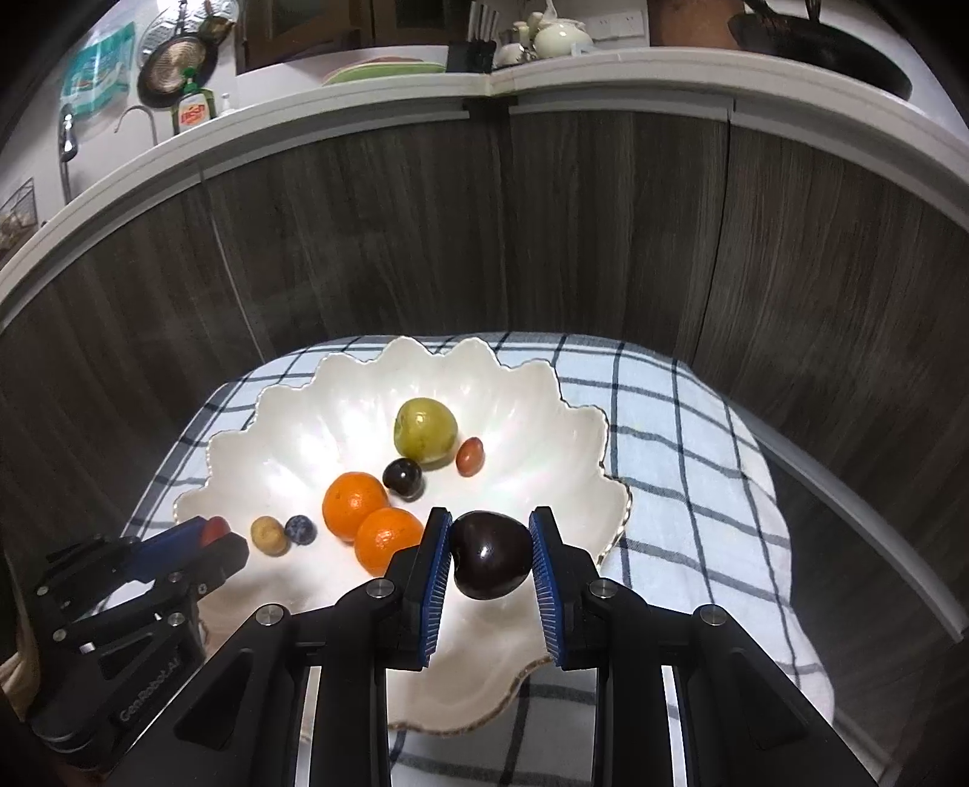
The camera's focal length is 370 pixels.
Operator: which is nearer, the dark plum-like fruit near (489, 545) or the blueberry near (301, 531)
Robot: the dark plum-like fruit
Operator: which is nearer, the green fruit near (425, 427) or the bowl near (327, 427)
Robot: the green fruit
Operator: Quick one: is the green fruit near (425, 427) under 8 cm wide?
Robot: yes
